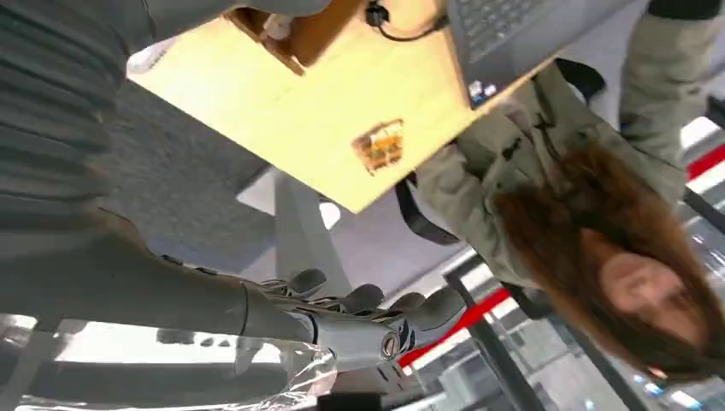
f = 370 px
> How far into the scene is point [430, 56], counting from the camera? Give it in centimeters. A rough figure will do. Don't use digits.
forty-eight centimetres
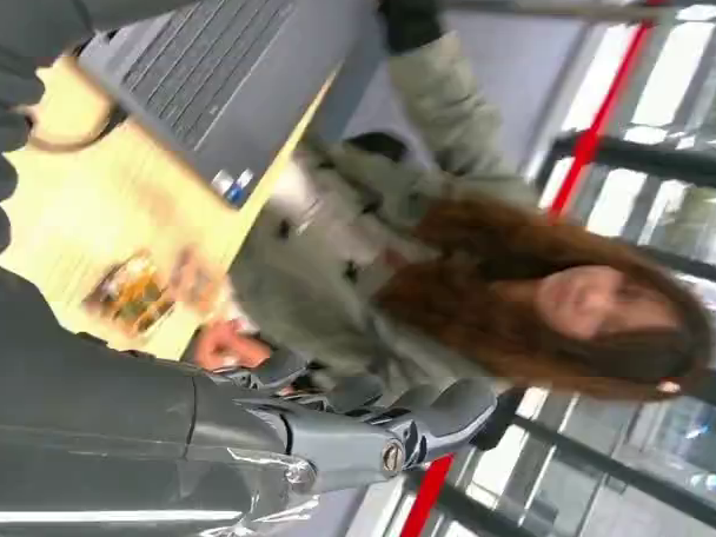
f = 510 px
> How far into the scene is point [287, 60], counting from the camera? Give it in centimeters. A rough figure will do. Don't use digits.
sixty-two centimetres
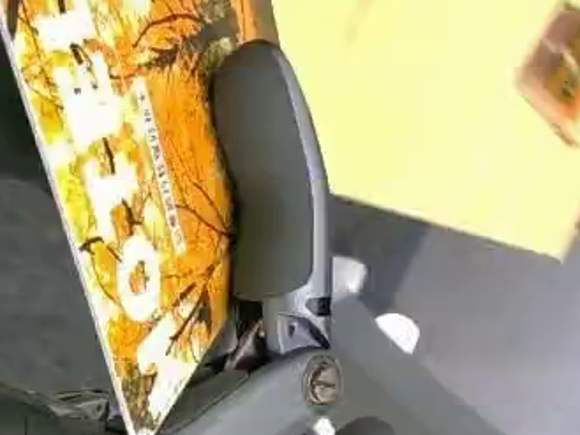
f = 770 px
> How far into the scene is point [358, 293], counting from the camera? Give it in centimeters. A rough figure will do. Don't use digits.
one hundred sixty-nine centimetres
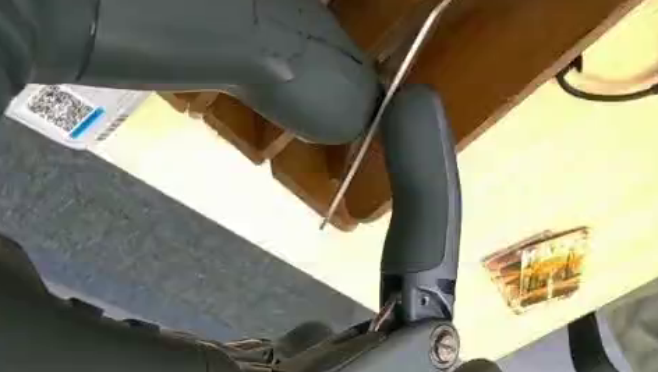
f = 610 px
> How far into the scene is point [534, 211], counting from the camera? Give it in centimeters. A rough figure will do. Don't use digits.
forty-one centimetres
